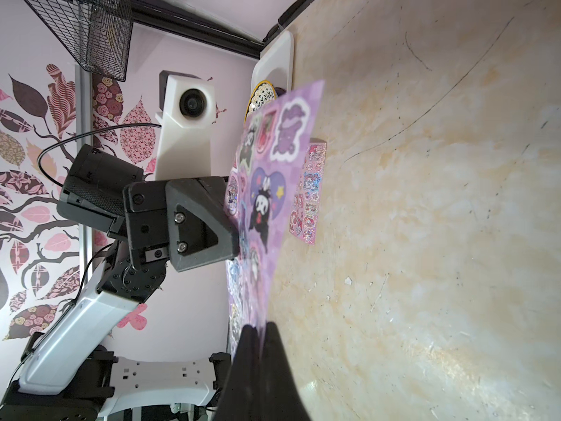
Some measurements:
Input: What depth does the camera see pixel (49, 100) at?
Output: About 50.0 cm.
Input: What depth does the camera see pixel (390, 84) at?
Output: About 30.2 cm.
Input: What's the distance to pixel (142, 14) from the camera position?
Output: About 54.2 cm.
